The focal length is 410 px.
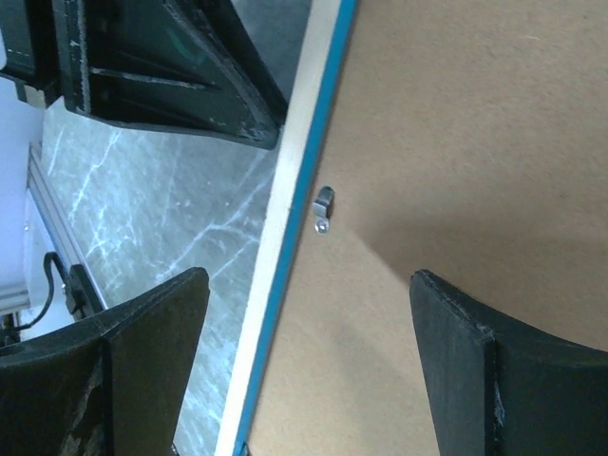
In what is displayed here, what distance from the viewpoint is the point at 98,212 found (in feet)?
1.407

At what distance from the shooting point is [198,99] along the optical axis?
7.13 inches

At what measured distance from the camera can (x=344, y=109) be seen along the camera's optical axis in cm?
17.1

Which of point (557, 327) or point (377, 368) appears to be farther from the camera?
point (377, 368)

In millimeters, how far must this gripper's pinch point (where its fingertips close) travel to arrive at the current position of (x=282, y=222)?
53

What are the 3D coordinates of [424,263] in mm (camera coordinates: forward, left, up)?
(155, -46, -14)

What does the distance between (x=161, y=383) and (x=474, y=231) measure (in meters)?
0.109

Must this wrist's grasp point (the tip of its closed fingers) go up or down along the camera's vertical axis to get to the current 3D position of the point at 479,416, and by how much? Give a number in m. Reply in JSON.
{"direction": "down", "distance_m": 0.020}

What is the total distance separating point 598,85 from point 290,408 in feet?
0.667

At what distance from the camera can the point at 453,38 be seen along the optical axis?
13.5cm

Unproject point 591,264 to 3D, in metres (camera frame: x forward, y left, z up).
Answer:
(0.116, -0.085, -0.011)

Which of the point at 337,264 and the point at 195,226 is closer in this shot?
the point at 337,264

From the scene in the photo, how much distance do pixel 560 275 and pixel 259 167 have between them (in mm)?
158

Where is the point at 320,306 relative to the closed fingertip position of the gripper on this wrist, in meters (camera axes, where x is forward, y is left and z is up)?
(0.049, -0.006, -0.020)

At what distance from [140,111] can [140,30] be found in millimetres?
33

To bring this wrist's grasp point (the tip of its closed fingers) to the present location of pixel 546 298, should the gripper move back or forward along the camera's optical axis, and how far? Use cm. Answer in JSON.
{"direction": "back", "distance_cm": 2.3}

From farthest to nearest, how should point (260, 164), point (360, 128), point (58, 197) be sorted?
1. point (58, 197)
2. point (260, 164)
3. point (360, 128)

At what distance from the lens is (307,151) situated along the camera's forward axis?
18.2 cm

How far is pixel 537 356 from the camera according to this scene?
67mm

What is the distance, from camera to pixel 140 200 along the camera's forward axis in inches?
13.86

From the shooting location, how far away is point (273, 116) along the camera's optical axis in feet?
0.644

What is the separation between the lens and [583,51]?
111mm

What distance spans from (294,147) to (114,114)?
0.078 meters

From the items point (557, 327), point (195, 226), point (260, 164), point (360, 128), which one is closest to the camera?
point (557, 327)

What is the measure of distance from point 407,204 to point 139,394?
0.109 m

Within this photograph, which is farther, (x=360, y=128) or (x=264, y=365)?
(x=264, y=365)

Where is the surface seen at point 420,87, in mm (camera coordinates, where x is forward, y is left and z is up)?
(146, -42, 50)
